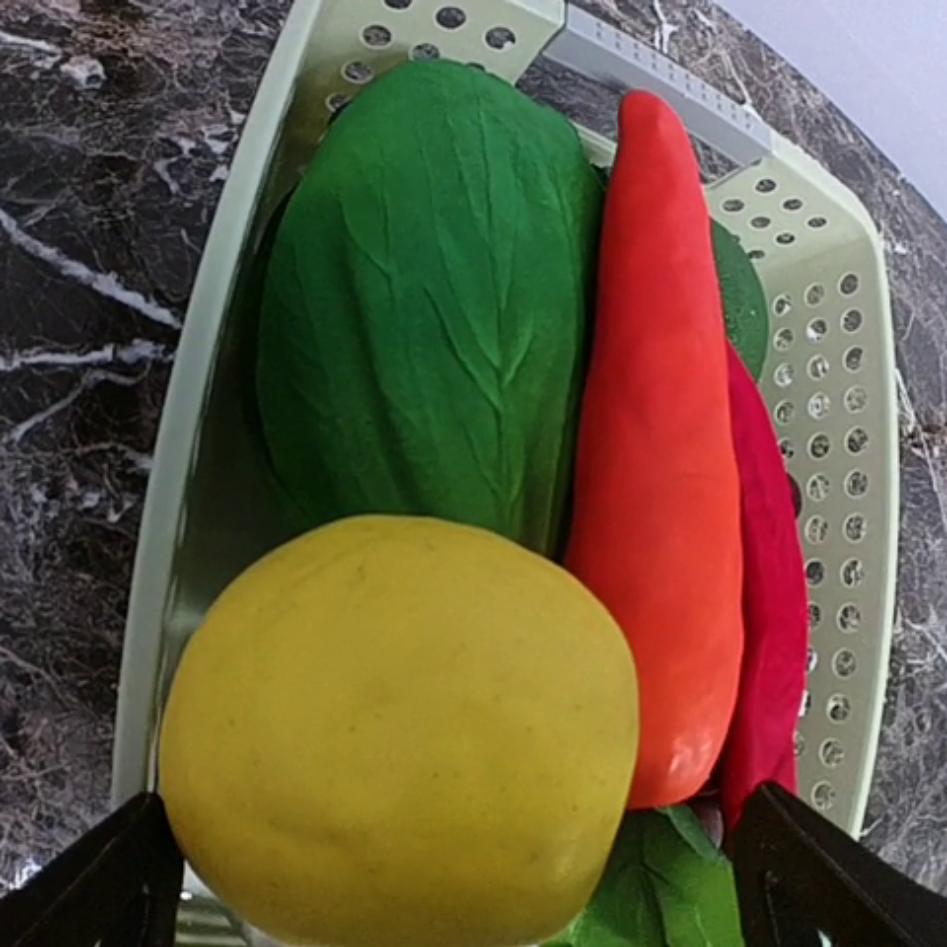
### Do you know how far the fingertips are from the basket at 807,235?
22.7 cm.

### If I'm the end effector, what's the offset to the food at 401,725 from my fingertips?
Left by 0.7 cm, up by 2.8 cm and back by 0.3 cm.

